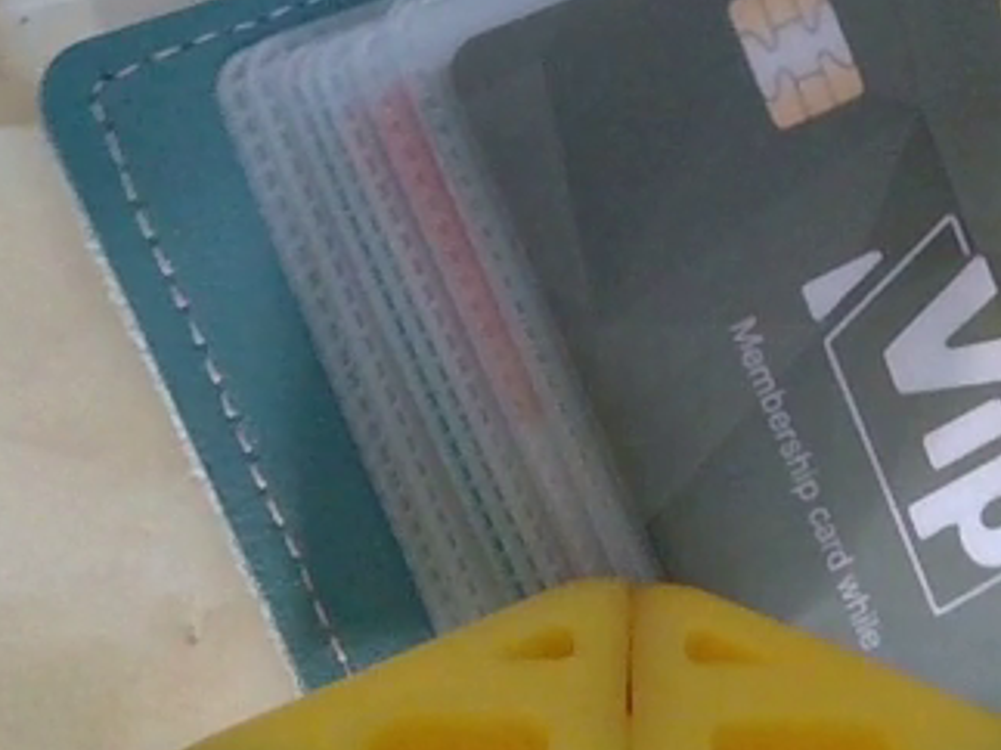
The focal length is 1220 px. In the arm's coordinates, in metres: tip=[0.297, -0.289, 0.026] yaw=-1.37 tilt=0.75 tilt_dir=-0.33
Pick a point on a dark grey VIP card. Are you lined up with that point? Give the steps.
Dark grey VIP card: pixel (890, 382)
Where the gripper would land if lowered straight down: (568, 621)
Error right in the picture ≈ 0.019 m
Error up in the picture ≈ 0.021 m
Picture right, in the arm's axes = (cos(yaw), sin(yaw)) = (cos(-1.37), sin(-1.37)) = (0.199, -0.980)
Picture up, in the arm's axes = (-sin(yaw), cos(yaw)) = (0.980, 0.199)
Move = error right × picture right + error up × picture up = 0.019 × (0.199, -0.980) + 0.021 × (0.980, 0.199) = (0.024, -0.014) m
Target = tip + move = (0.297, -0.289) + (0.024, -0.014) = (0.321, -0.303) m
Length of the move = √(0.024² + (-0.014)²) = 0.028 m
Lined up (within 0.02 m)? 0.028 ≥ 0.02, so no
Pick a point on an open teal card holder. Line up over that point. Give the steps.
Open teal card holder: pixel (162, 209)
Where the gripper would land if lowered straight down: (568, 621)
Error right in the picture ≈ -0.036 m
Error up in the picture ≈ 0.033 m
Picture right, in the arm's axes = (cos(yaw), sin(yaw)) = (cos(-1.37), sin(-1.37)) = (0.199, -0.980)
Picture up, in the arm's axes = (-sin(yaw), cos(yaw)) = (0.980, 0.199)
Move = error right × picture right + error up × picture up = -0.036 × (0.199, -0.980) + 0.033 × (0.980, 0.199) = (0.025, 0.042) m
Target = tip + move = (0.297, -0.289) + (0.025, 0.042) = (0.322, -0.247) m
Length of the move = √(0.025² + 0.042²) = 0.049 m
Lined up before the move (within 0.02 m)? 0.049 ≥ 0.02, so no
